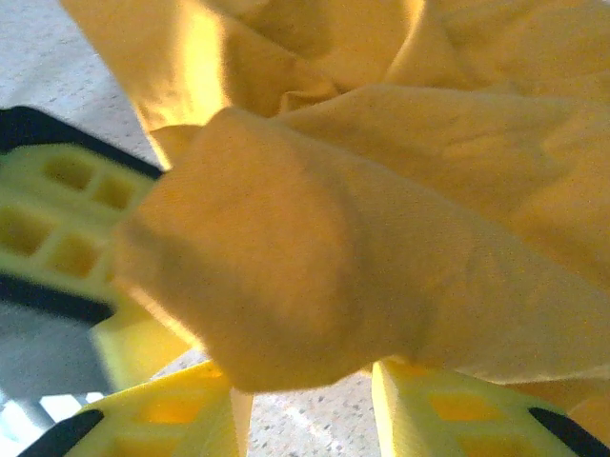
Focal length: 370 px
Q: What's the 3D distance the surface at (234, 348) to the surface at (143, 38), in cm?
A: About 23.4 cm apart.
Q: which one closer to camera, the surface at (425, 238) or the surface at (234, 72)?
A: It's the surface at (425, 238).
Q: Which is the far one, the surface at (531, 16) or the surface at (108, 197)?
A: I'd go with the surface at (531, 16).
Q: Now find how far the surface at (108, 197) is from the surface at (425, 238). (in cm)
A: About 7.8 cm, straight-line.
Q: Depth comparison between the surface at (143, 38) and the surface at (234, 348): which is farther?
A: The surface at (143, 38) is further away.
